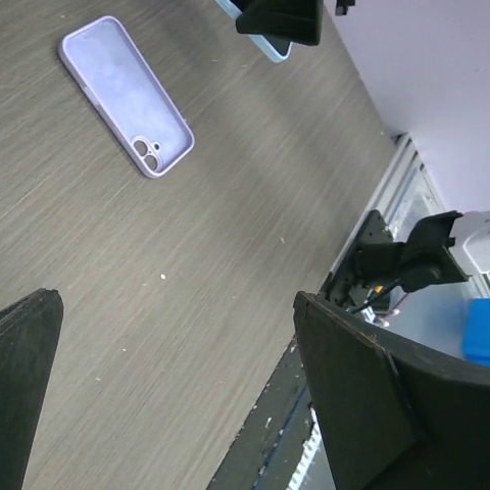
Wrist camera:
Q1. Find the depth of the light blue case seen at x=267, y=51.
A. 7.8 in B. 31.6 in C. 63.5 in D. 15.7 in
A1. D.

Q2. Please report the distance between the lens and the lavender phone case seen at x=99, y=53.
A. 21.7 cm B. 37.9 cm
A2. B.

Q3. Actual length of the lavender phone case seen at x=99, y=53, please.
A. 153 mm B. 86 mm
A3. A.

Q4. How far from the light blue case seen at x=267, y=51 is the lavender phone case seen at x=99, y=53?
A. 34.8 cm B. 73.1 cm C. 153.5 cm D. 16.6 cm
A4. D.

